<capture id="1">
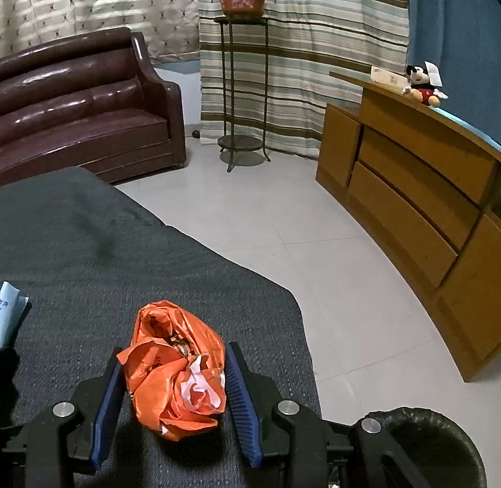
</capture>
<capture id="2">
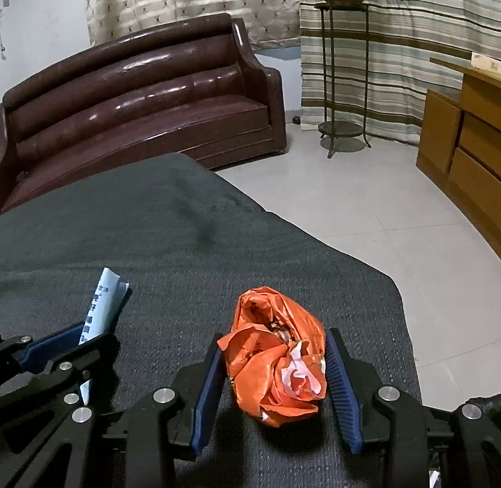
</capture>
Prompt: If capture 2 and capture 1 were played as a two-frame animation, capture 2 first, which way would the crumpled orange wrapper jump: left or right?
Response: left

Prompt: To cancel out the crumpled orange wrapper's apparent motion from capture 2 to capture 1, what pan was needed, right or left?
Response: left

